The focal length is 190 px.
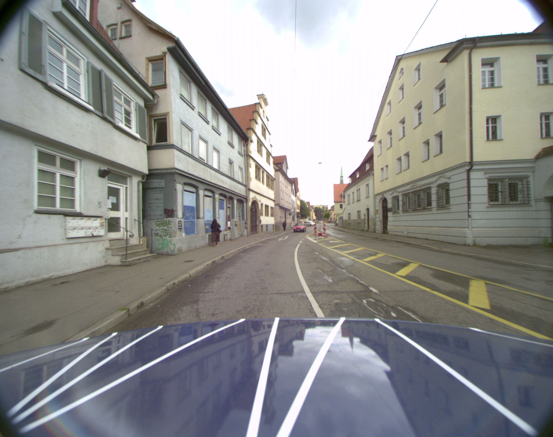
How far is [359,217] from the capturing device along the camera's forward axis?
29232 mm

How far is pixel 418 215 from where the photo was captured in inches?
586

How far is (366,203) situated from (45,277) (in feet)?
90.5

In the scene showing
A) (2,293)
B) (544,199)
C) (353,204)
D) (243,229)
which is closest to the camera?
(2,293)

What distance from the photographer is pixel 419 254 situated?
971 centimetres

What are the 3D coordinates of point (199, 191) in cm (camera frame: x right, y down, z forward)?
(-435, -161, 1081)

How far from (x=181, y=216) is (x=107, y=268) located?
345 centimetres

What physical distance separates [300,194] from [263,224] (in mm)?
37442

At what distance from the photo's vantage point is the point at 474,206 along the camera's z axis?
416 inches

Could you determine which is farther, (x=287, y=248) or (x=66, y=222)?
(x=287, y=248)

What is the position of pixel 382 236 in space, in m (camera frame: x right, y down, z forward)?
(9.99, 1.49, 18.56)

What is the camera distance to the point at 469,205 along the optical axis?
34.7ft

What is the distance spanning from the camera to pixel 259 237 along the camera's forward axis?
19.5 metres

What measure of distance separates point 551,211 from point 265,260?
14709 millimetres

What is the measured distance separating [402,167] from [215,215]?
53.9 ft

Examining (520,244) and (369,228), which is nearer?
(520,244)

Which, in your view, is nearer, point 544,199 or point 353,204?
point 544,199

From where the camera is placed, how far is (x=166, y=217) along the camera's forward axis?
8825mm

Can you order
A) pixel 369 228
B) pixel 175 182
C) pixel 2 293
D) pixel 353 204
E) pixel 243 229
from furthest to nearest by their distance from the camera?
1. pixel 353 204
2. pixel 369 228
3. pixel 243 229
4. pixel 175 182
5. pixel 2 293

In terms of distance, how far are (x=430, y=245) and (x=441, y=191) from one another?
372 centimetres

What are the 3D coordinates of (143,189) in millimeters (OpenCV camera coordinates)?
(-6233, -1433, 9019)

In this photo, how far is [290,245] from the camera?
13.7m

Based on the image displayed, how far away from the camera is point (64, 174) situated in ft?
18.0
